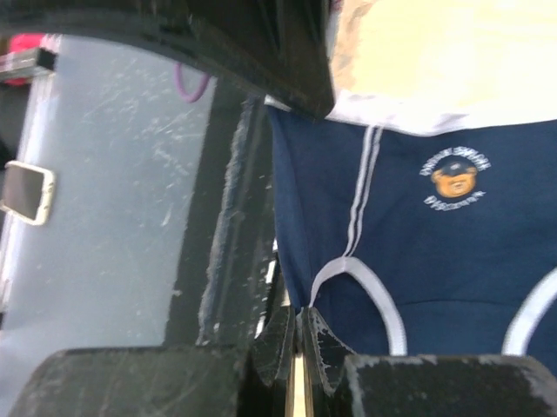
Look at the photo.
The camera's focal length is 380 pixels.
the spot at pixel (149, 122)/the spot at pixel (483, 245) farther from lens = the spot at pixel (149, 122)
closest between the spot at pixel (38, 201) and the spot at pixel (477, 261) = the spot at pixel (477, 261)
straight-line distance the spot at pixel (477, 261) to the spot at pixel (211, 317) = 224 mm
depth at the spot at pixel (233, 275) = 325 mm
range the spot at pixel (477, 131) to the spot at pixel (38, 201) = 585 mm
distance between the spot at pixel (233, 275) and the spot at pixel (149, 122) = 213 mm
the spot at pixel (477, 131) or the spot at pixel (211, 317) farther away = the spot at pixel (211, 317)
